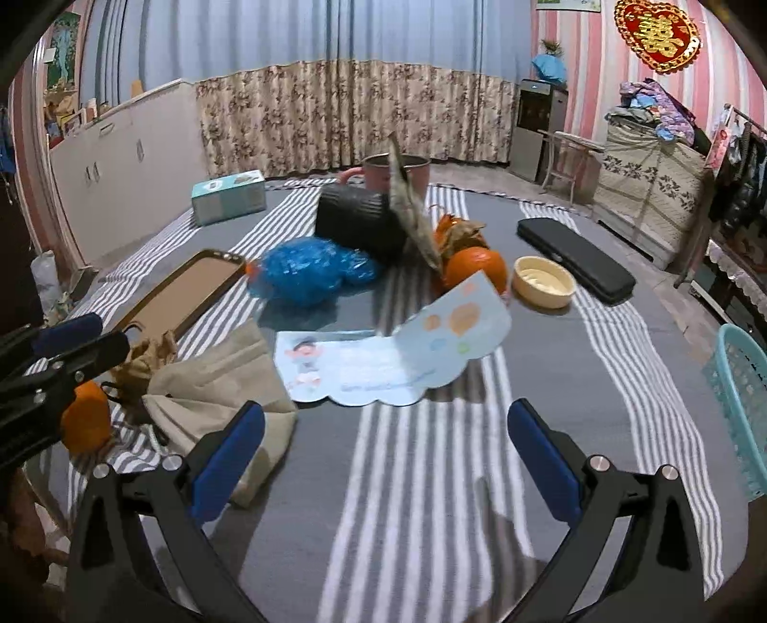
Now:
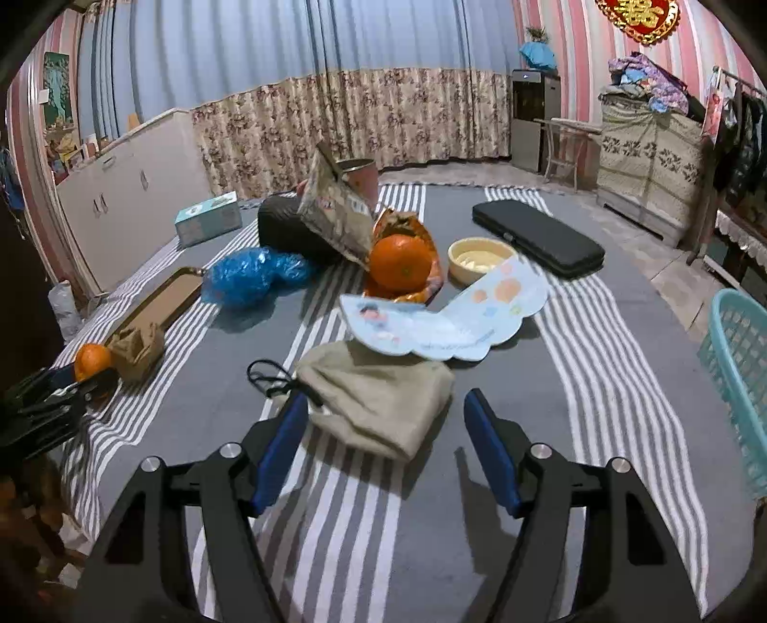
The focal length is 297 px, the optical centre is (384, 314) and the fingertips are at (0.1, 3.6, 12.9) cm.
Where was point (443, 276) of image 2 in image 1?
[508, 291]
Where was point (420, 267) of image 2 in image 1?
[499, 282]
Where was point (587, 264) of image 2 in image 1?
[624, 292]
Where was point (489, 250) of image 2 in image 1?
[545, 269]
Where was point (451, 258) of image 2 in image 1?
[520, 274]
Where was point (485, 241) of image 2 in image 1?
[542, 260]
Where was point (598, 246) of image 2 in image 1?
[630, 275]
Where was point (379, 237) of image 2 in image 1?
[450, 245]
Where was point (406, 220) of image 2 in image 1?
[477, 230]
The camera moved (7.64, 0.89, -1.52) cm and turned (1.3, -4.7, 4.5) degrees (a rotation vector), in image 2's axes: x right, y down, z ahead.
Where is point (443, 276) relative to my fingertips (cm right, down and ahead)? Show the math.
In image 1: (508, 291)
Lens distortion: too large to triangulate
Depth ≈ 24.8 cm
Right of the camera = (x − centre x) × depth / focal length = (443 − 384) × 24.8 / 297 = 4.9 cm
Down from the camera = (y − centre y) × depth / focal length = (276 − 314) × 24.8 / 297 = -3.2 cm
From the fingertips = (right, down, depth) − fingertips = (4.9, -3.2, 24.8) − (0.1, 3.6, 12.9) = (4.8, -6.8, 11.9) cm
If I closed now, would that point be between the fingertips? no
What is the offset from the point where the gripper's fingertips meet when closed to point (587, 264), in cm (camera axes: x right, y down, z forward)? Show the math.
In image 1: (624, 292)
Lens distortion: too large to triangulate
Depth ≈ 23.1 cm
Right of the camera ≈ 19.4 cm
Down from the camera ≈ -4.8 cm
From the fingertips = (right, down, depth) − fingertips = (19.4, -4.8, 23.1) − (0.1, 3.6, 12.9) = (19.3, -8.4, 10.2) cm
If I closed now, would that point be between the fingertips? no
